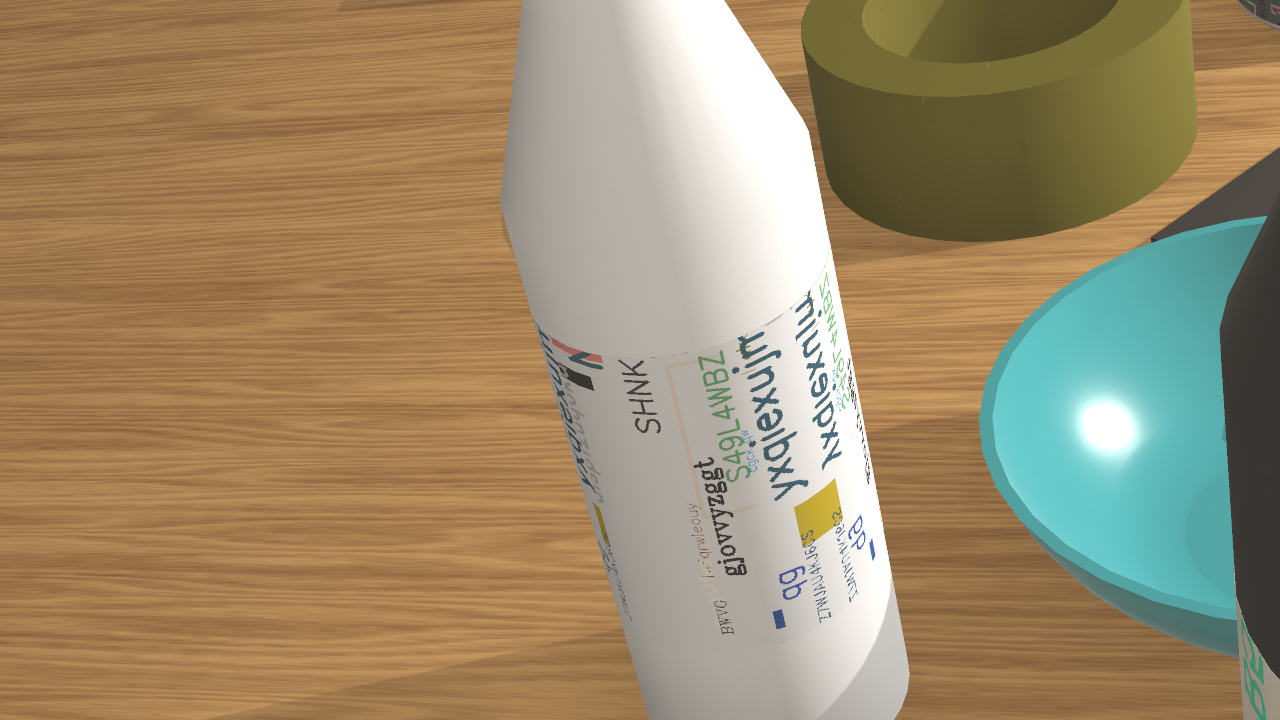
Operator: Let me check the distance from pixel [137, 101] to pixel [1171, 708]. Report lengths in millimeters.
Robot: From pixel [137, 101] to pixel [1171, 708] it is 497 millimetres.
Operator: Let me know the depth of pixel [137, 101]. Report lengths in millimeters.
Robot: The z-distance from the camera to pixel [137, 101] is 803 millimetres.
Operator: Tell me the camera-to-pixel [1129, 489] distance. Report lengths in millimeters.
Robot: The camera sees pixel [1129, 489] at a depth of 495 millimetres.
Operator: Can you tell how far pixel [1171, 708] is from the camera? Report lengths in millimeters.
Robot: Looking through the camera, pixel [1171, 708] is about 449 millimetres away.
